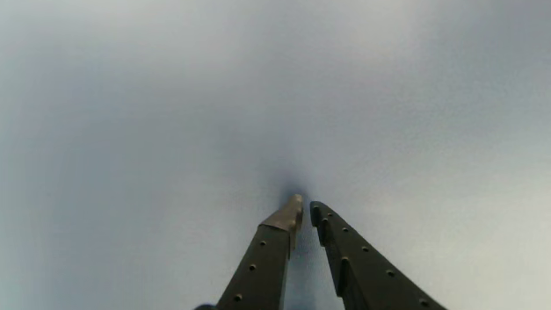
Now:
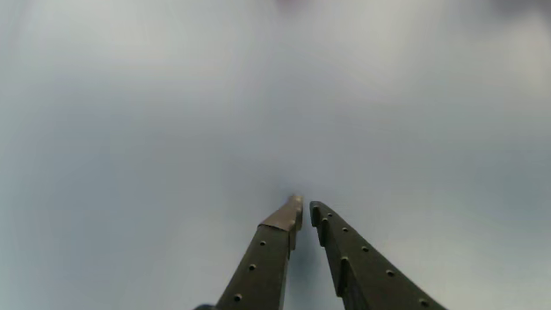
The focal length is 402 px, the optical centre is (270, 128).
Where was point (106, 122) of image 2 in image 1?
[34, 225]
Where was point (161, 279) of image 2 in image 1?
out of view
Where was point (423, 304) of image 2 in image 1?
on the gripper
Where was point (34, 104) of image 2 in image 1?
out of view
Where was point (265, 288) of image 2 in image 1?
on the gripper
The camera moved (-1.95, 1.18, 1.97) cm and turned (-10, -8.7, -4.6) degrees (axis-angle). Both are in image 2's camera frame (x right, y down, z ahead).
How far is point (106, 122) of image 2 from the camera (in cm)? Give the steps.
In image 1: (34, 225)
Lens distortion: too large to triangulate
Depth by eye ≈ 17.0 cm
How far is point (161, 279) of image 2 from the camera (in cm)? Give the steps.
In image 1: out of view, so can't triangulate
Depth by eye ≈ 15.2 cm
